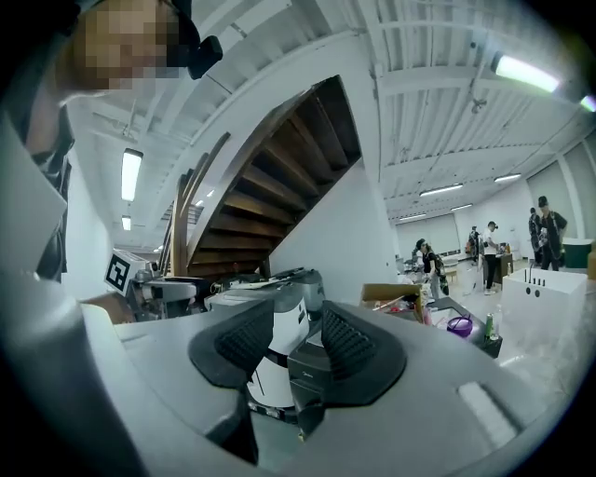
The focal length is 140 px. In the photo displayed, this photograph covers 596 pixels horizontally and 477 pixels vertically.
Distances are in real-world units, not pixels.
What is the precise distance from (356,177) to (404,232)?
4690 mm

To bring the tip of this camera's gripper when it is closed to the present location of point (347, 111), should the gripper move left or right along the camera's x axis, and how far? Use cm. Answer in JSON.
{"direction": "right", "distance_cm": 47.2}

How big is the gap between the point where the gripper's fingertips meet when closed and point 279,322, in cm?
78.8

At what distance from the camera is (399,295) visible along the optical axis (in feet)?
3.547

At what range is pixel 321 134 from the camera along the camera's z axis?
117.8 cm

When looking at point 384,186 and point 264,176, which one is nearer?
point 264,176

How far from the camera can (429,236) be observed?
436.6 centimetres

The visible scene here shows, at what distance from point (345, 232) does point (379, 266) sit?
0.619 m

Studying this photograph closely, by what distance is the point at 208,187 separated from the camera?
5.030 ft

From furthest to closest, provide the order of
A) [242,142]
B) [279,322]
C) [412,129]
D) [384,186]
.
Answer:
[384,186]
[412,129]
[242,142]
[279,322]

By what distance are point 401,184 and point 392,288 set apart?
9.207 ft

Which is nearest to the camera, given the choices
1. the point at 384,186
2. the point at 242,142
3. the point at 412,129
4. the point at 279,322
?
the point at 279,322

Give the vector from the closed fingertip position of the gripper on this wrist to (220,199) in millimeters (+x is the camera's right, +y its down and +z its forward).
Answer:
(-609, -320, 889)

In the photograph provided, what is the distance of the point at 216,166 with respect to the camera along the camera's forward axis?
1.277 meters

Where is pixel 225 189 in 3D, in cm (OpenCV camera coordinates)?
(-55.6, -33.8, 96.9)

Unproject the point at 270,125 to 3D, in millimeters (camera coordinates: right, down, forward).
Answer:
(-197, -747, 813)

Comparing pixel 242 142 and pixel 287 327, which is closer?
pixel 287 327

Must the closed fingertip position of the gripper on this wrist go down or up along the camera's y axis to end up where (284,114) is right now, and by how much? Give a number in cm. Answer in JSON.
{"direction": "up", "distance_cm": 85.9}

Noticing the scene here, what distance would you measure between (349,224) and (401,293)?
1.007 m

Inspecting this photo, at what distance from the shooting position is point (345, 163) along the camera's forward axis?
5.519 ft

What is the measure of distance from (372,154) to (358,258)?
1.316 meters

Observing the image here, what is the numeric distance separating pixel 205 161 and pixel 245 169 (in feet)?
1.740

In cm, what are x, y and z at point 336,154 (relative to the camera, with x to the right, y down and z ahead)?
(43.8, -93.8, 149.1)

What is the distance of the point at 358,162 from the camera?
174.6 cm

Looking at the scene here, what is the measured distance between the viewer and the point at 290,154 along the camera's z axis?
1222 millimetres

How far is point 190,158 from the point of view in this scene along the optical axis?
115.0 centimetres

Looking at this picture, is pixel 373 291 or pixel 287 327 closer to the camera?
pixel 287 327
